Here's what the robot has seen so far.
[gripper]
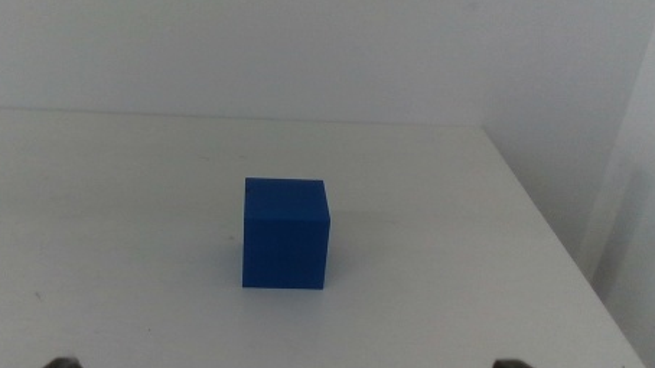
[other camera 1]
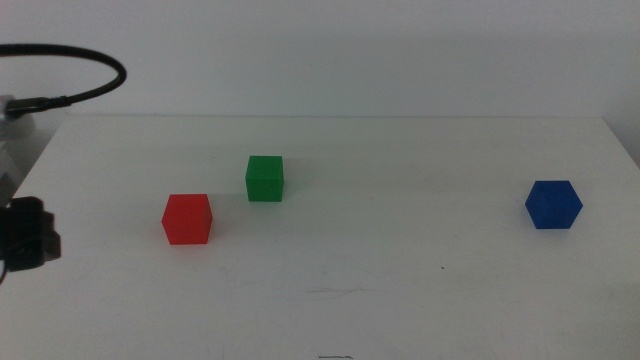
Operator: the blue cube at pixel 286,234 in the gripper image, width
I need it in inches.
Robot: 2.0
